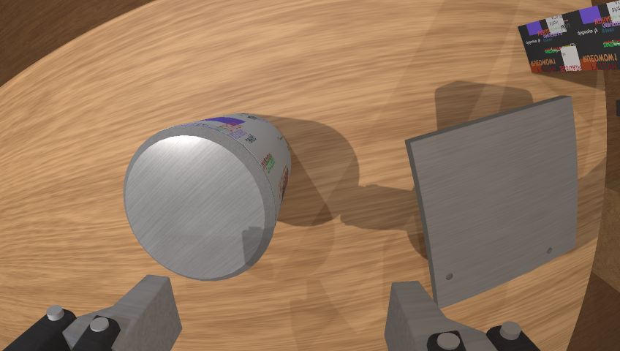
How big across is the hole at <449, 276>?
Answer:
0.007m.
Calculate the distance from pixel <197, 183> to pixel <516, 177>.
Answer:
0.237m.
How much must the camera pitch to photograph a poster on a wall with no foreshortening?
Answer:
76°.
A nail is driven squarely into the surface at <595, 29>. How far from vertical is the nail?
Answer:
90°.
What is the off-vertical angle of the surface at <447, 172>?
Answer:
90°.
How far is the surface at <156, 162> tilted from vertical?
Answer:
90°.
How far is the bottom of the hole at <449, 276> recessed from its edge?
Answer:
0.004m.
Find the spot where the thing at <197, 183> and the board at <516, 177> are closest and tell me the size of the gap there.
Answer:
0.086m.
